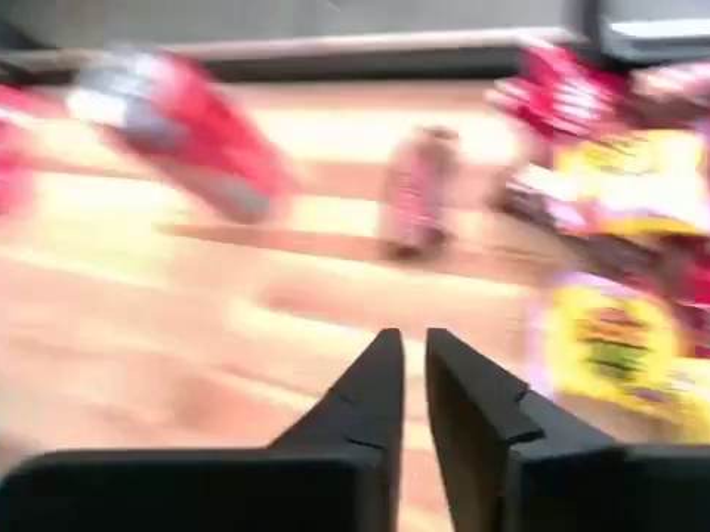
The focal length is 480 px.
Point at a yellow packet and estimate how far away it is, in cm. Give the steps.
Position in the image: (611, 331)
Endpoints: (600, 399), (629, 289)
Apparent span = √((629 − 600)² + (399 − 289)²) = 114 px
Real span ≈ 5.7 cm
Distance from the camera = focal length × real span ÷ apparent span = 480 × 5.7 ÷ 114 = 24.0 cm
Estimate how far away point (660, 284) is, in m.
0.243
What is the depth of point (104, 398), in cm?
34.3
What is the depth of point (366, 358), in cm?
8.7
